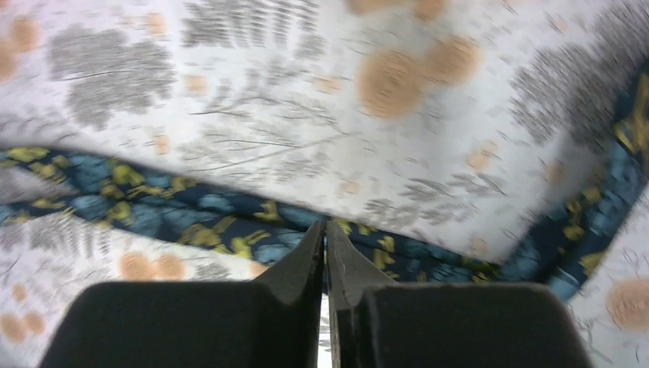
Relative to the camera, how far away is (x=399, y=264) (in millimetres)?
246

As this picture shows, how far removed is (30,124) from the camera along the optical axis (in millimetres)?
317

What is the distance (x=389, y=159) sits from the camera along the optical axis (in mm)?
238

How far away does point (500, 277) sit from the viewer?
0.752 feet

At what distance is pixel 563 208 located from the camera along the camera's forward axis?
0.214m

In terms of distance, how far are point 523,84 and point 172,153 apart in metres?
0.270

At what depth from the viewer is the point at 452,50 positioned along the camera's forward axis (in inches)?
8.42

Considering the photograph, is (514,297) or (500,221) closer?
(514,297)

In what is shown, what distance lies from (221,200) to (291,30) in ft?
0.471

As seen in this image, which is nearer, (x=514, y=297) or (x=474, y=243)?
(x=514, y=297)

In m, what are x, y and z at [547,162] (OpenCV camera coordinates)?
(0.143, -0.017, 0.213)

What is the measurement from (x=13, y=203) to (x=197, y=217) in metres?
0.213

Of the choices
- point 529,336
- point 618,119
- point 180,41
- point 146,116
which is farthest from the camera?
point 146,116

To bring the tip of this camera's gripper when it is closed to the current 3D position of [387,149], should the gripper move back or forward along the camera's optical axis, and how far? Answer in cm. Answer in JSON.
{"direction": "forward", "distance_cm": 8.8}

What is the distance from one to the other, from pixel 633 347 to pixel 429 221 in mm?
157

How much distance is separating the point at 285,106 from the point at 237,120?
0.139 feet

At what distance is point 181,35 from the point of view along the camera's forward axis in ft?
0.851

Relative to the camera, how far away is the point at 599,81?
19.7 centimetres

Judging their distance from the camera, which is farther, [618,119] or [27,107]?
[27,107]

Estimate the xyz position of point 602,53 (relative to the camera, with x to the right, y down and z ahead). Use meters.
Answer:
(0.163, -0.080, 0.194)

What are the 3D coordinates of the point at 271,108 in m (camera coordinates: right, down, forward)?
(-0.043, -0.060, 0.253)

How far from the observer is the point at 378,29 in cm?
22.2

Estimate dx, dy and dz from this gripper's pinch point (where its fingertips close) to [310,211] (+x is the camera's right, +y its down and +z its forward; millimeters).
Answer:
(-13, 1, 110)

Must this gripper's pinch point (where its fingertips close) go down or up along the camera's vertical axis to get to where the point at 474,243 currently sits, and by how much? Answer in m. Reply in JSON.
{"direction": "down", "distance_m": 0.021}

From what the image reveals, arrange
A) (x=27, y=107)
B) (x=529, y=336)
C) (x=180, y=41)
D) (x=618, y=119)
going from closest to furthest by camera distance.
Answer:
1. (x=529, y=336)
2. (x=618, y=119)
3. (x=180, y=41)
4. (x=27, y=107)

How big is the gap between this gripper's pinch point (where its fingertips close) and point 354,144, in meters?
0.107

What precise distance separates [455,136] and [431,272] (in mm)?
98
